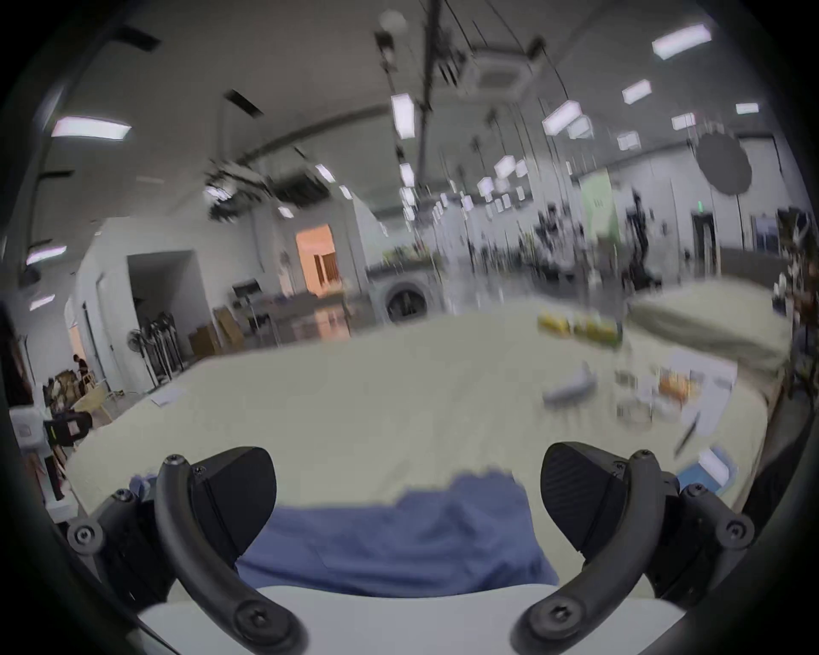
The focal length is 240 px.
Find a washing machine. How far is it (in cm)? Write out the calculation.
Pixel: (402, 294)
Opposite edges: (370, 296), (442, 289)
Apparent span = √((442 − 370)² + (296 − 289)²) = 72 px
Real span ≈ 62.6 cm
Depth = focal length × real span ÷ apparent span = 240 × 62.6 ÷ 72 = 208.7 cm
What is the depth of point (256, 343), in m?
4.440
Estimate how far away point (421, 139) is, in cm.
458.5
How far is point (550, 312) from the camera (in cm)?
85.7
